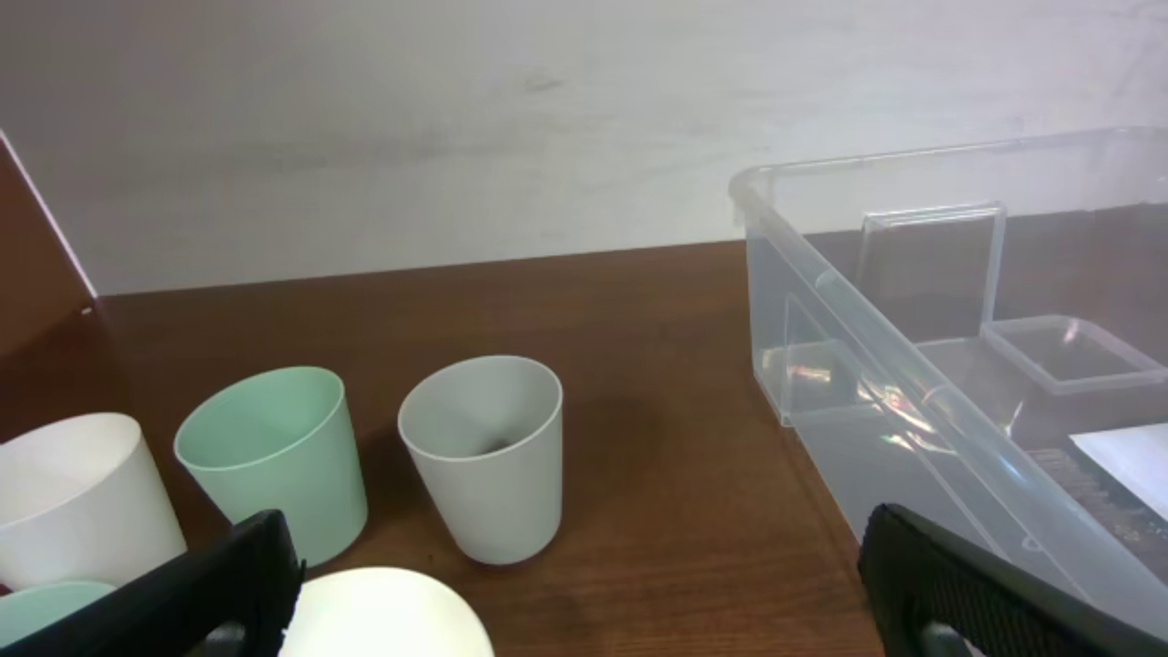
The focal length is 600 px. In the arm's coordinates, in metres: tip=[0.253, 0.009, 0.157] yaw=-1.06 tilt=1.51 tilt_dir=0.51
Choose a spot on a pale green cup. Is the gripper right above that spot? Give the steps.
Pale green cup: pixel (39, 604)
Where the gripper would land: below the image
Error right in the image ≈ -0.243 m
Error up in the image ≈ 0.092 m
Image right, in the arm's axes = (cos(yaw), sin(yaw)) = (cos(-1.06), sin(-1.06)) = (0.489, -0.872)
Image up, in the arm's axes = (-sin(yaw), cos(yaw)) = (0.872, 0.489)
Move = error right × image right + error up × image up = -0.243 × (0.489, -0.872) + 0.092 × (0.872, 0.489) = (-0.039, 0.257) m
New position = tip + move = (0.253, 0.009) + (-0.039, 0.257) = (0.214, 0.266) m
Distance to move = √((-0.039)² + 0.257²) = 0.260 m
Lined up (within 0.02 m)? 0.260 ≥ 0.02, so no
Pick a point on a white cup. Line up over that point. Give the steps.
White cup: pixel (86, 513)
Where the gripper would land: below the image
Error right in the image ≈ -0.221 m
Error up in the image ≈ 0.113 m
Image right, in the arm's axes = (cos(yaw), sin(yaw)) = (cos(-1.06), sin(-1.06)) = (0.489, -0.872)
Image up, in the arm's axes = (-sin(yaw), cos(yaw)) = (0.872, 0.489)
Move = error right × image right + error up × image up = -0.221 × (0.489, -0.872) + 0.113 × (0.872, 0.489) = (-0.010, 0.248) m
New position = tip + move = (0.253, 0.009) + (-0.010, 0.248) = (0.243, 0.257) m
Distance to move = √((-0.010)² + 0.248²) = 0.248 m
Lined up before moving (within 0.02 m)? 0.248 ≥ 0.02, so no
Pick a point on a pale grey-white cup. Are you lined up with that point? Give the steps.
Pale grey-white cup: pixel (480, 413)
Where the gripper would land: below the image
Error right in the image ≈ -0.066 m
Error up in the image ≈ 0.188 m
Image right, in the arm's axes = (cos(yaw), sin(yaw)) = (cos(-1.06), sin(-1.06)) = (0.489, -0.872)
Image up, in the arm's axes = (-sin(yaw), cos(yaw)) = (0.872, 0.489)
Move = error right × image right + error up × image up = -0.066 × (0.489, -0.872) + 0.188 × (0.872, 0.489) = (0.132, 0.149) m
New position = tip + move = (0.253, 0.009) + (0.132, 0.149) = (0.385, 0.158) m
Distance to move = √(0.132² + 0.149²) = 0.199 m
Lined up (within 0.02 m)? 0.199 ≥ 0.02, so no
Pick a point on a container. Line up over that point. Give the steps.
Container: pixel (959, 318)
Where the gripper would land: below the image
Error right in the image ≈ 0.252 m
Error up in the image ≈ 0.298 m
Image right, in the arm's axes = (cos(yaw), sin(yaw)) = (cos(-1.06), sin(-1.06)) = (0.489, -0.872)
Image up, in the arm's axes = (-sin(yaw), cos(yaw)) = (0.872, 0.489)
Move = error right × image right + error up × image up = 0.252 × (0.489, -0.872) + 0.298 × (0.872, 0.489) = (0.383, -0.074) m
New position = tip + move = (0.253, 0.009) + (0.383, -0.074) = (0.636, -0.065) m
Distance to move = √(0.383² + (-0.074)²) = 0.390 m
Lined up before moving (within 0.02 m)? 0.390 ≥ 0.02, so no
